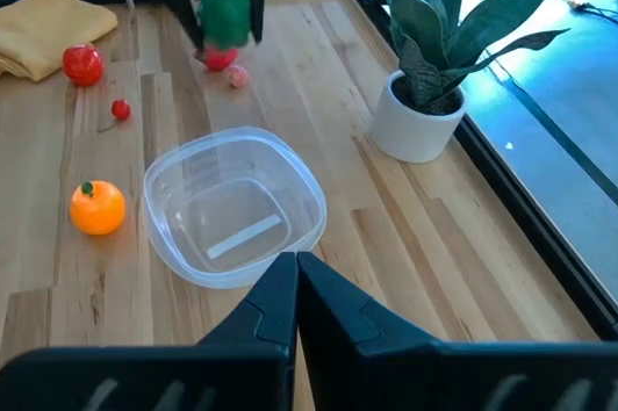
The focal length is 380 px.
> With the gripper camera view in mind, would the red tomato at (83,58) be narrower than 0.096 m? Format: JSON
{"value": true}
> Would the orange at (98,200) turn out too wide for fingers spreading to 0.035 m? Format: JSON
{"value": true}
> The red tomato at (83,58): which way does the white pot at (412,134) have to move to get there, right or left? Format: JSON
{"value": "left"}
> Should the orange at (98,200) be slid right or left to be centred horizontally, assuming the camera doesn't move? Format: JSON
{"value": "right"}
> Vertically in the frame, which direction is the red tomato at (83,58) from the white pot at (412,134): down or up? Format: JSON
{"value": "up"}
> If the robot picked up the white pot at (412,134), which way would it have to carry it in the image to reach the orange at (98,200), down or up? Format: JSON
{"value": "down"}
